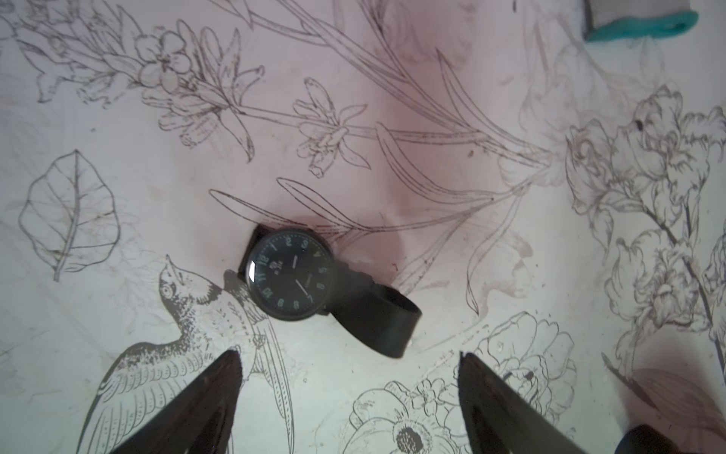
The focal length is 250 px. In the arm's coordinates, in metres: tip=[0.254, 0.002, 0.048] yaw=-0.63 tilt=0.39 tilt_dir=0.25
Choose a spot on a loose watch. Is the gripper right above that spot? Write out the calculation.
Loose watch: at (292, 274)
Spot straight below the gripper: (331, 311)
Error right in the image ~ -0.019 m
Error up in the image ~ 0.027 m
Image right, in the arm's axes = (cos(yaw), sin(yaw)) = (cos(-0.63), sin(-0.63)) = (0.808, -0.589)
Image up, in the arm's axes = (-sin(yaw), cos(yaw)) = (0.589, 0.808)
Move = error right * image right + error up * image up = -0.019 * (0.808, -0.589) + 0.027 * (0.589, 0.808) = (0.001, 0.033) m
New position = tip + move = (0.254, 0.002) + (0.001, 0.033) = (0.255, 0.035) m
Distance to move = sqrt(0.001**2 + 0.033**2) = 0.033 m
Lined up (within 0.02 m)? 0.033 >= 0.02, so no
